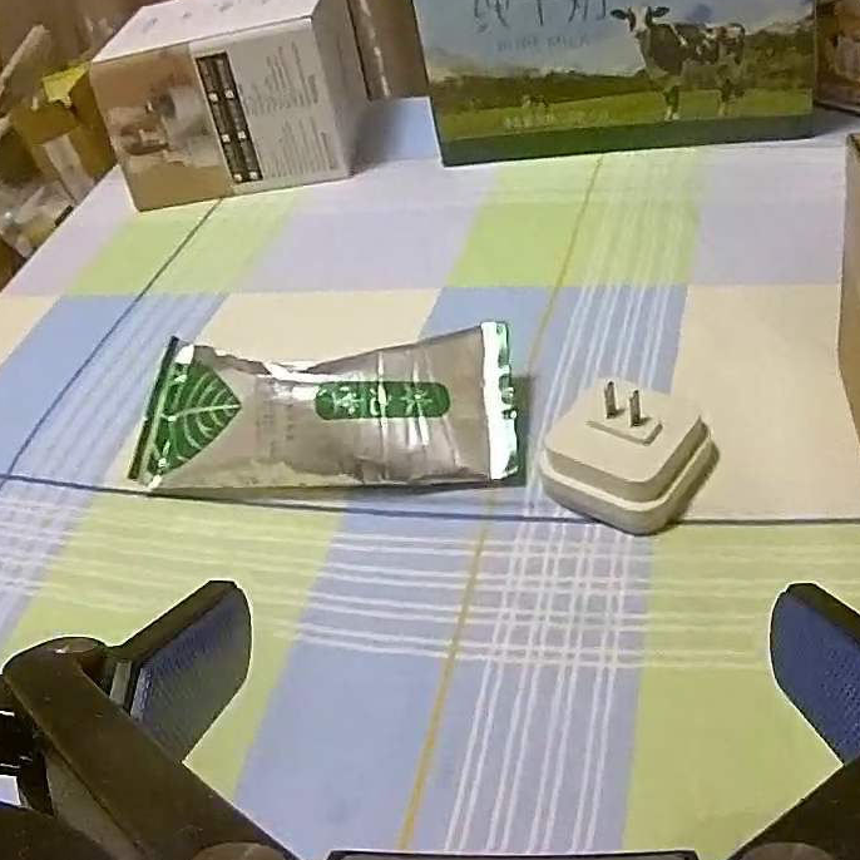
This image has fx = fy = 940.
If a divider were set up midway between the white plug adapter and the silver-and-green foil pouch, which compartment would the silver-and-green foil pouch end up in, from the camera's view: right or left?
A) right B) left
B
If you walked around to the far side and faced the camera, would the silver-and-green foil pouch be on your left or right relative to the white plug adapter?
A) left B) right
B
